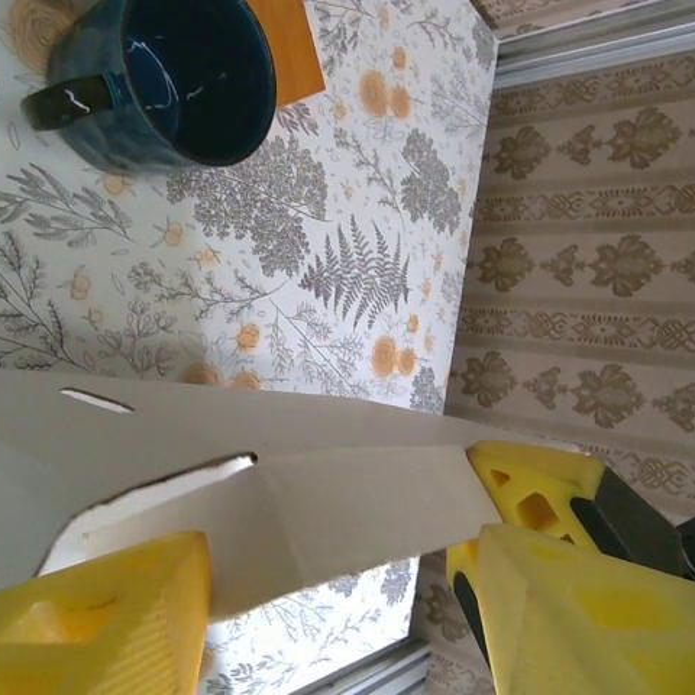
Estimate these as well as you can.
### To push the dark blue mug aside, should the gripper travel along the right or left part of the frame?
left

### Would the dark blue mug mostly fit inside a crop of the image's right half?
no

